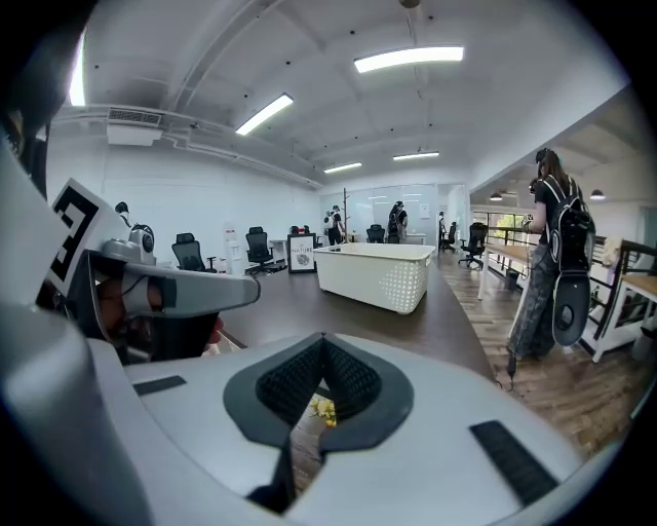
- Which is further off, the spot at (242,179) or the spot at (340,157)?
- the spot at (340,157)
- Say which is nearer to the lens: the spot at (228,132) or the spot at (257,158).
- the spot at (228,132)
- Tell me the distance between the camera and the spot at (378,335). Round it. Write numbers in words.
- twenty-nine centimetres
